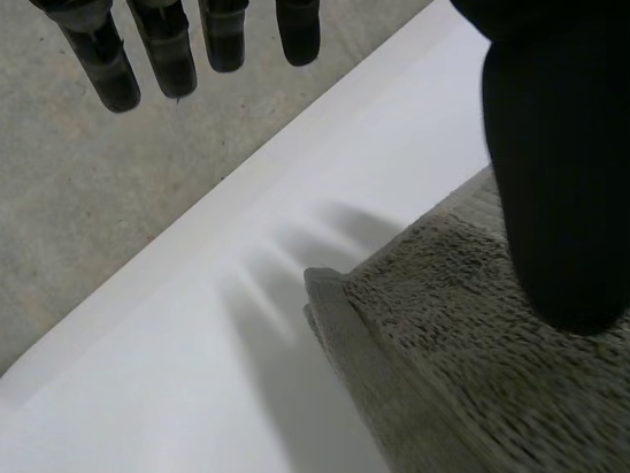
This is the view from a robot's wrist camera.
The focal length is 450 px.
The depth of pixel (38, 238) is 47.7 cm.
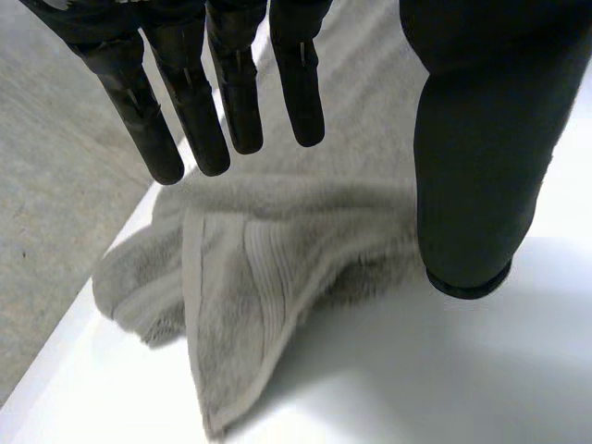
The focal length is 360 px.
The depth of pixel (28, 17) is 58.1 cm.
